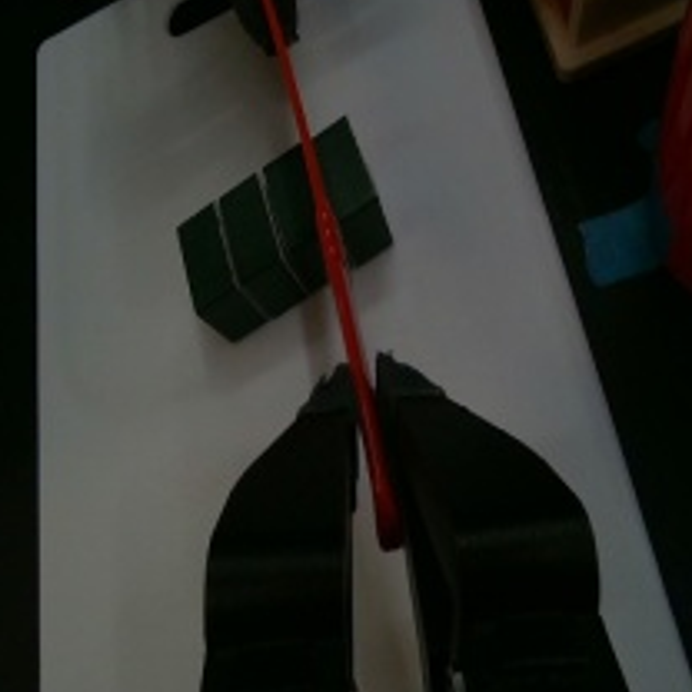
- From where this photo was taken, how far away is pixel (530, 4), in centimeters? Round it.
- It's 27cm away.
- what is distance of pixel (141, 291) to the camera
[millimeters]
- The depth is 288mm.
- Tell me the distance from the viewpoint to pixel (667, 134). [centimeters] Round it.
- Roughly 18cm from the viewpoint.
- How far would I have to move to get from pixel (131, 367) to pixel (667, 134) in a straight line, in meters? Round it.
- About 0.26m.
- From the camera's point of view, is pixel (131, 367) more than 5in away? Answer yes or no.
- Yes
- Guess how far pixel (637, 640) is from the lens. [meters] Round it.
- Looks like 0.19m.
